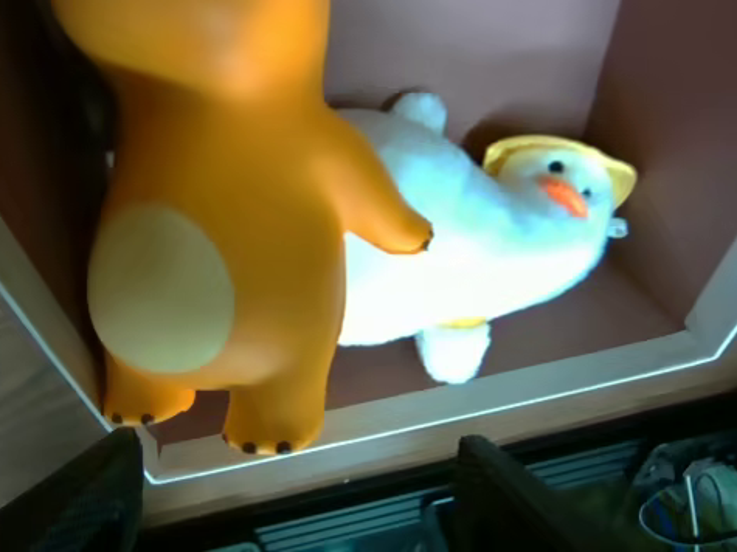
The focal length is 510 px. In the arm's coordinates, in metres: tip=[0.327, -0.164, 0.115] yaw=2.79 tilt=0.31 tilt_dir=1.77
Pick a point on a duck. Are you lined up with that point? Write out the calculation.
Duck: at (519, 211)
Spot straight below the gripper: (283, 370)
Offset right in the picture ≈ 0.080 m
Offset up in the picture ≈ 0.002 m
Picture right, in the arm's axes = (cos(yaw), sin(yaw)) = (cos(2.79), sin(2.79)) = (-0.939, 0.344)
Picture up, in the arm's axes = (-sin(yaw), cos(yaw)) = (-0.344, -0.939)
Move = offset right × picture right + offset up × picture up = 0.080 × (-0.939, 0.344) + 0.002 × (-0.344, -0.939) = (-0.076, 0.026) m
Target = tip + move = (0.327, -0.164) + (-0.076, 0.026) = (0.251, -0.138) m
Distance to move = √((-0.076)² + 0.026²) = 0.080 m
Lined up (within 0.02 m)? 0.080 ≥ 0.02, so no
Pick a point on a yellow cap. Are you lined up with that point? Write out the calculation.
Yellow cap: at (621, 172)
Spot straight below the gripper: (283, 370)
Offset right in the picture ≈ 0.125 m
Offset up in the picture ≈ 0.003 m
Picture right, in the arm's axes = (cos(yaw), sin(yaw)) = (cos(2.79), sin(2.79)) = (-0.939, 0.344)
Picture up, in the arm's axes = (-sin(yaw), cos(yaw)) = (-0.344, -0.939)
Move = offset right × picture right + offset up × picture up = 0.125 × (-0.939, 0.344) + 0.003 × (-0.344, -0.939) = (-0.118, 0.040) m
Target = tip + move = (0.327, -0.164) + (-0.118, 0.040) = (0.209, -0.124) m
Distance to move = √((-0.118)² + 0.040²) = 0.125 m
Lined up (within 0.02 m)? 0.125 ≥ 0.02, so no
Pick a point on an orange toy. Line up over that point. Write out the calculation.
Orange toy: at (249, 177)
Spot straight below the gripper: (283, 370)
Offset right in the picture ≈ -0.003 m
Offset up in the picture ≈ 0.035 m
Picture right, in the arm's axes = (cos(yaw), sin(yaw)) = (cos(2.79), sin(2.79)) = (-0.939, 0.344)
Picture up, in the arm's axes = (-sin(yaw), cos(yaw)) = (-0.344, -0.939)
Move = offset right × picture right + offset up × picture up = -0.003 × (-0.939, 0.344) + 0.035 × (-0.344, -0.939) = (-0.009, -0.034) m
Target = tip + move = (0.327, -0.164) + (-0.009, -0.034) = (0.318, -0.198) m
Distance to move = √((-0.009)² + (-0.034)²) = 0.035 m
Lined up before the move (within 0.02 m)? 0.035 ≥ 0.02, so no
